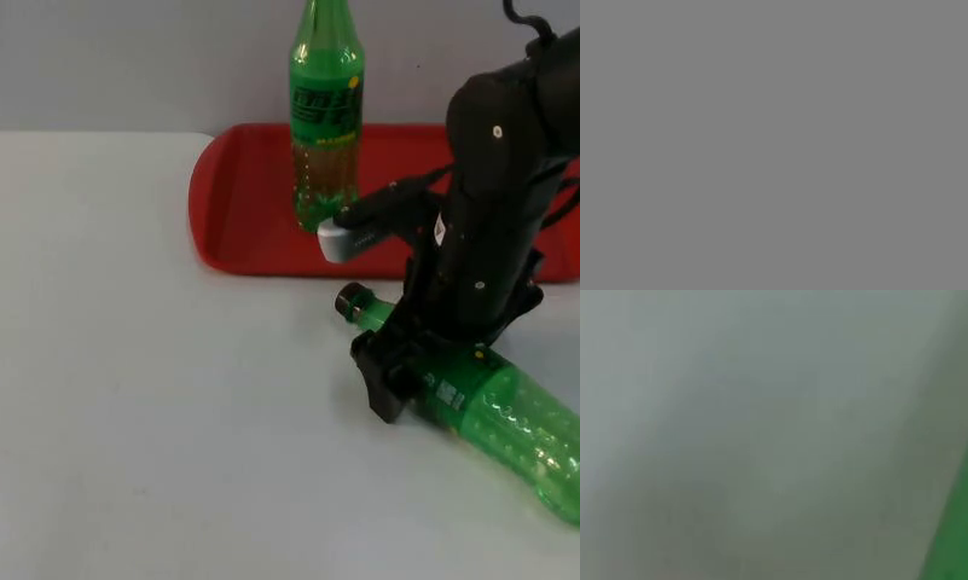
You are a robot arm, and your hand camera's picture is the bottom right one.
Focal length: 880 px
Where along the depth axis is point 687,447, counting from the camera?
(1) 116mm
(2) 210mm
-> (1)
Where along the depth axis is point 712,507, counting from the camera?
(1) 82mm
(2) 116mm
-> (2)
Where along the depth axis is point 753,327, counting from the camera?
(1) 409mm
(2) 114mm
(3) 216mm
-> (2)
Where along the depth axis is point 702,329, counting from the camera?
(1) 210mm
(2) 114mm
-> (2)
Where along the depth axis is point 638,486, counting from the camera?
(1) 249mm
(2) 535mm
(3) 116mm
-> (3)
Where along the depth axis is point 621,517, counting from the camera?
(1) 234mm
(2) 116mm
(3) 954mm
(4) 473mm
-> (2)
